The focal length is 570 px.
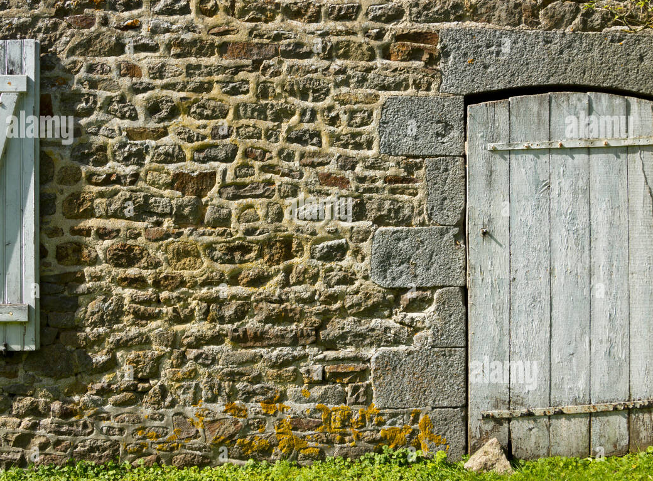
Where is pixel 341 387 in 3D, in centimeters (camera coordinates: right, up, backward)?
(9, -90, -353)

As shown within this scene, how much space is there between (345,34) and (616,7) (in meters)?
1.72

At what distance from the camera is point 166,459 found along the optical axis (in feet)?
11.4

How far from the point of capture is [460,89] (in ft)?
11.8

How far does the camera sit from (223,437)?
350 centimetres

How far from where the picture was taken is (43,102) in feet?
11.5

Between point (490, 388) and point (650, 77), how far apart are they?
221 cm

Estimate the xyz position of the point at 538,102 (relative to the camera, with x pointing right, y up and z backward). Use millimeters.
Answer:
(1329, 867, -3615)

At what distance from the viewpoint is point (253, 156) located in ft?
11.6

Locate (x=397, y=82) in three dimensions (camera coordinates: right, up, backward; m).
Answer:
(0.44, 0.98, -3.58)

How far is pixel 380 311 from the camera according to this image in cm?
356

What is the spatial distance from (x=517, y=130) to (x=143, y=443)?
3.01 metres

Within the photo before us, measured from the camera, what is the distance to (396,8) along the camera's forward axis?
11.8ft

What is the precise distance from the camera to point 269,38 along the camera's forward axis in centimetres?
355

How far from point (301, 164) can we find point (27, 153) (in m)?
1.66

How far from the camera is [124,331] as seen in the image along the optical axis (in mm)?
3486

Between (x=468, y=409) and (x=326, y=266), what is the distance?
4.13 ft

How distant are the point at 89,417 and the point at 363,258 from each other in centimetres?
194
